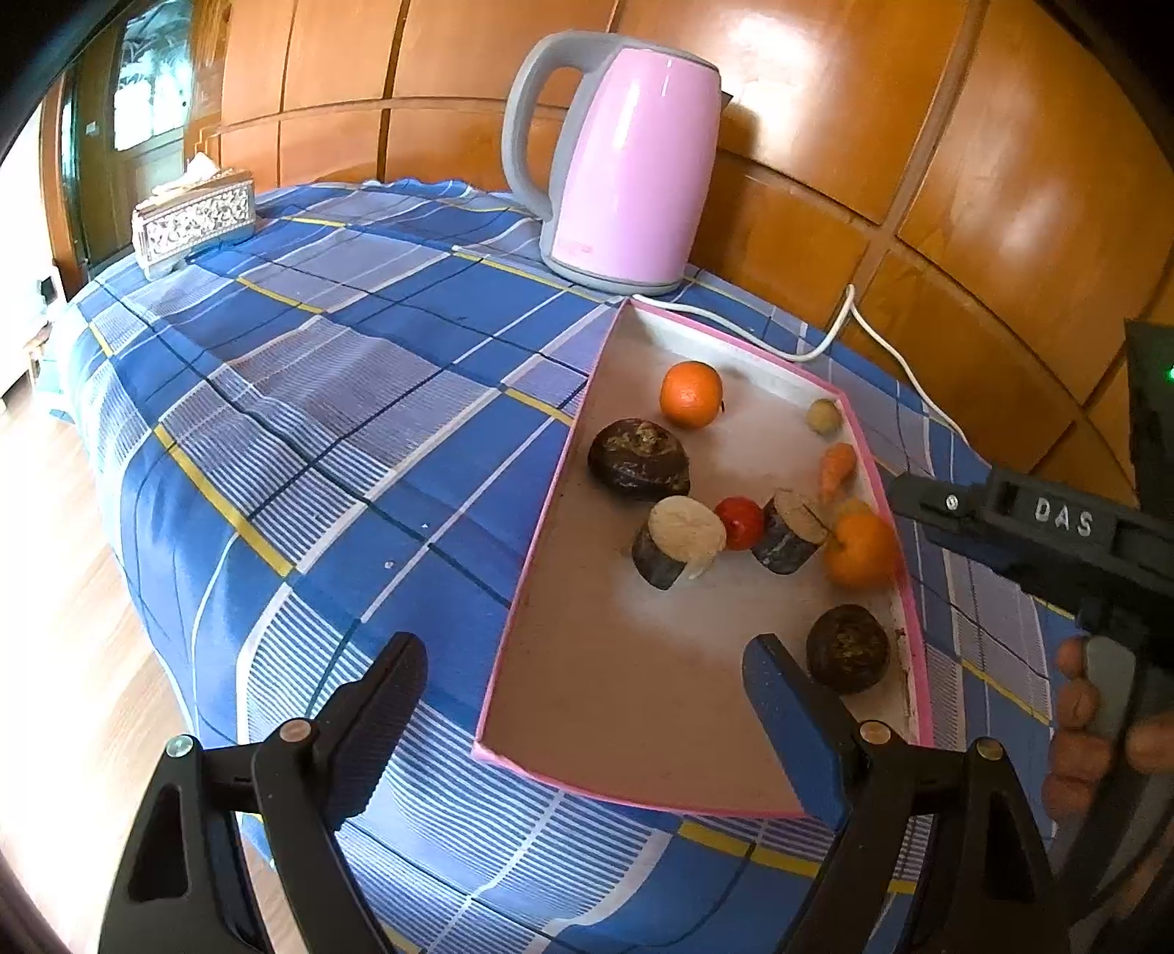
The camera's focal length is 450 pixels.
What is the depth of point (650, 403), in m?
0.267
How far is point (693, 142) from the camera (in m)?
0.271
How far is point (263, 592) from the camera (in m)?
0.148
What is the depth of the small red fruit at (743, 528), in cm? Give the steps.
Real size ≈ 2.4 cm
Edges: (733, 497), (750, 547)
Apparent size = √((750 - 733)² + (547 - 497)²) = 53 px
Depth = focal length · real size / apparent size = 450 · 2.4 / 53 = 20.4 cm
